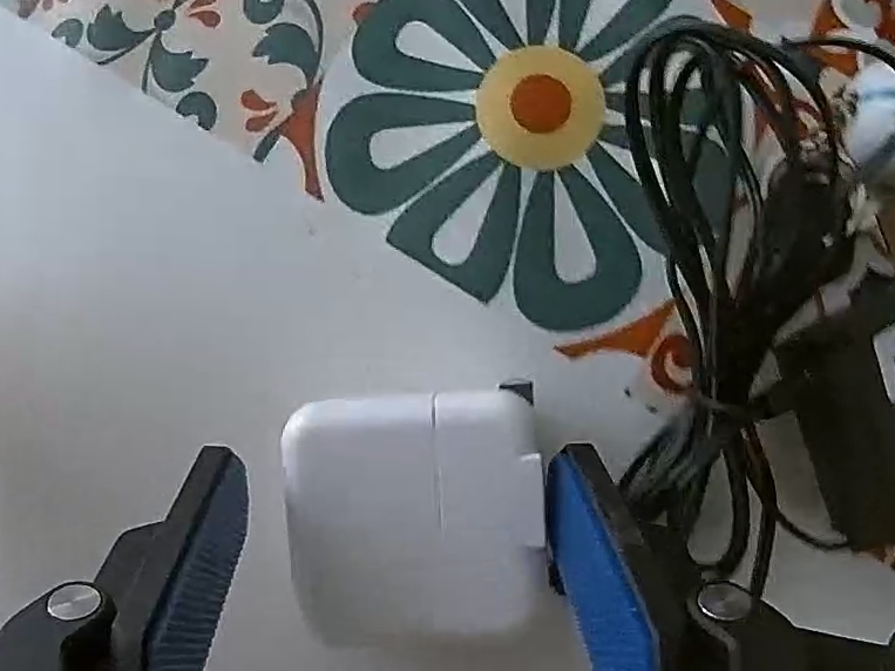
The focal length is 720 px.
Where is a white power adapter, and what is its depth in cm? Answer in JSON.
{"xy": [412, 496], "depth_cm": 11.2}
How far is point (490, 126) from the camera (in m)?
0.15
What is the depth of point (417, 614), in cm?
11.0
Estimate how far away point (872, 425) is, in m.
0.10
